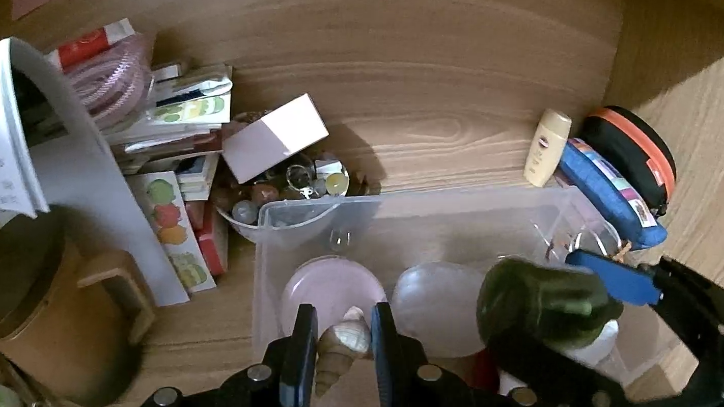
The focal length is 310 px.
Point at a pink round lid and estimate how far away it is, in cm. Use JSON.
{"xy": [329, 285], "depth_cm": 16.5}
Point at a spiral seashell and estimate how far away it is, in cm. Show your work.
Position in the image: (339, 349)
Edges: (321, 334), (351, 366)
Size in the image = √((351 - 321)² + (366 - 334)²) = 44 px
Real size ≈ 1.7 cm
Depth = focal length × real size / size in the image = 310 × 1.7 / 44 = 12.0 cm
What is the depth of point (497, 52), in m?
0.256
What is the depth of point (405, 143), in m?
0.311
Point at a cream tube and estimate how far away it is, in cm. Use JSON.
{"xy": [545, 150], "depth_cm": 31.3}
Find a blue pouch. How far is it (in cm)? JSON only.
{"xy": [606, 190], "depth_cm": 25.8}
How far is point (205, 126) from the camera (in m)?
0.146
